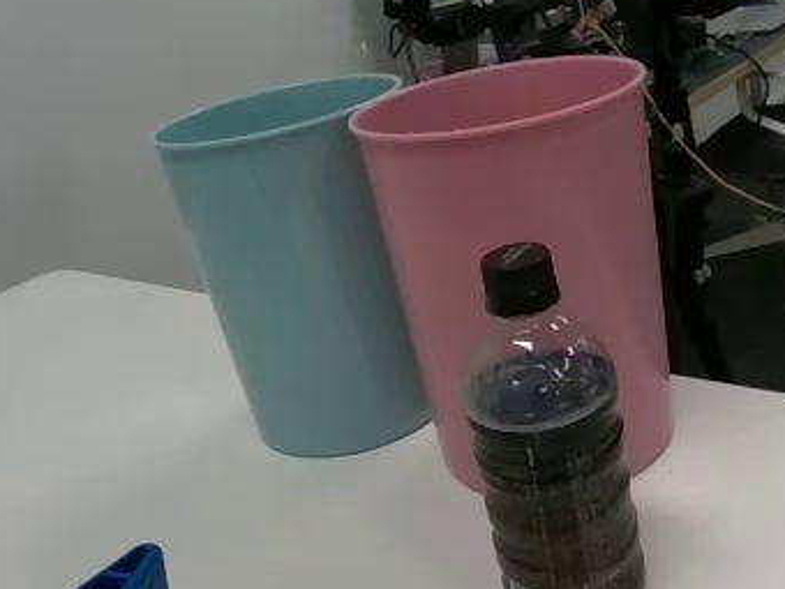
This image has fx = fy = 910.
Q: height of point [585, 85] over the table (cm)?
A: 20 centimeters
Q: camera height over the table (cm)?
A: 32 centimeters
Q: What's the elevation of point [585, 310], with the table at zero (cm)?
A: 11 centimeters
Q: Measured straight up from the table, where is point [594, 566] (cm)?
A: 4 centimeters
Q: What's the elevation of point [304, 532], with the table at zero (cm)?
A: 0 centimeters
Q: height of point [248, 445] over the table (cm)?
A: 0 centimeters
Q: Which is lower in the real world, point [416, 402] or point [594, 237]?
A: Point [416, 402]
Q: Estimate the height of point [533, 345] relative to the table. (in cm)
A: 15 centimeters
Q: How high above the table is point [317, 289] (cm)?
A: 12 centimeters
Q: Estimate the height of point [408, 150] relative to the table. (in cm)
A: 21 centimeters
